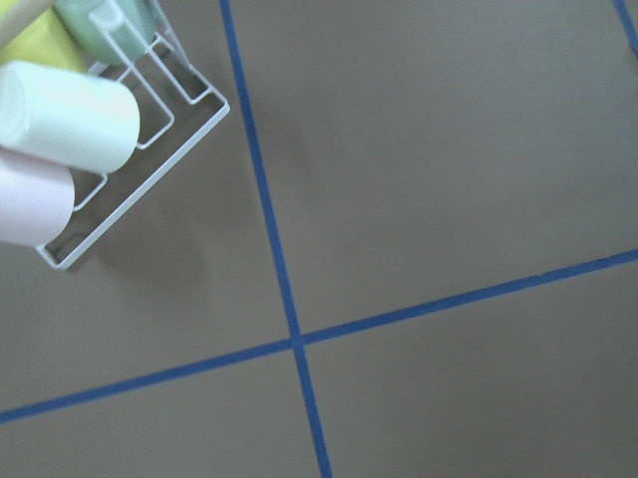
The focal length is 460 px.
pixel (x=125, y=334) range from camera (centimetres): 43.0
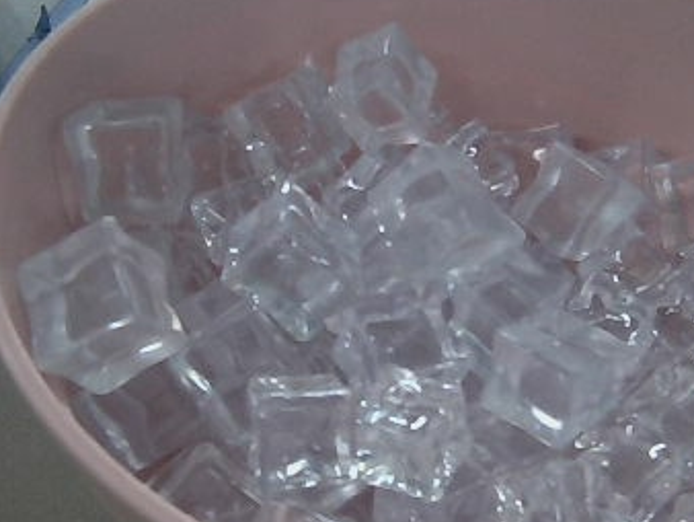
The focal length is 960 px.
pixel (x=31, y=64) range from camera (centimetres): 20.4
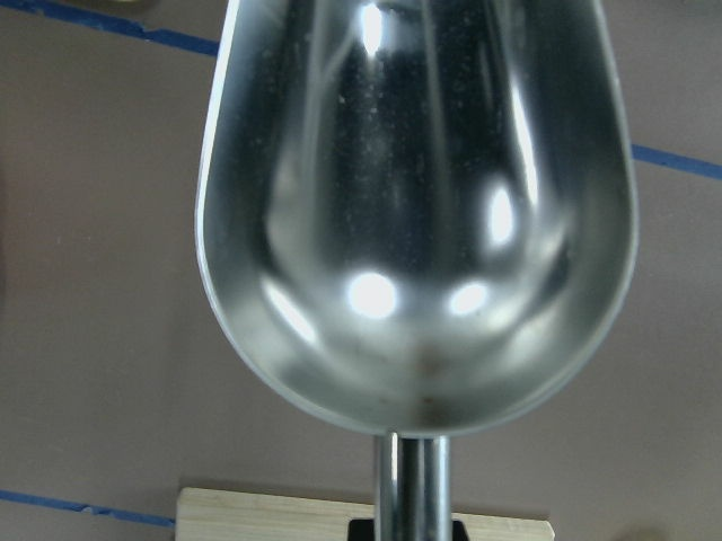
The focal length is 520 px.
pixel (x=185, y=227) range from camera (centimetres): 38.5
